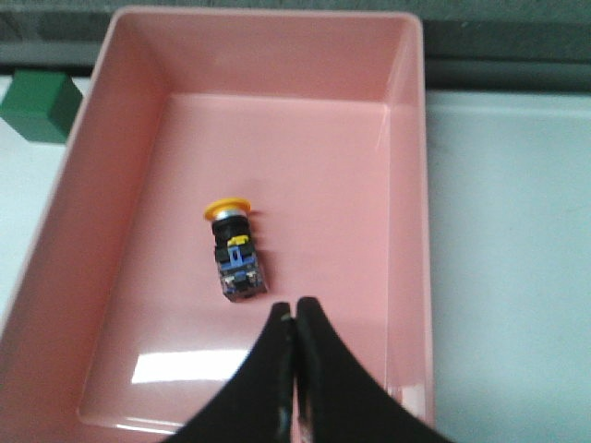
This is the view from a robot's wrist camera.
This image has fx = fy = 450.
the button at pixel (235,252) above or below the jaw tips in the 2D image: Above.
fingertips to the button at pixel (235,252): 22.1 centimetres.
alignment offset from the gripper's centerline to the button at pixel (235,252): Left by 4.5 centimetres / down by 7.4 centimetres.
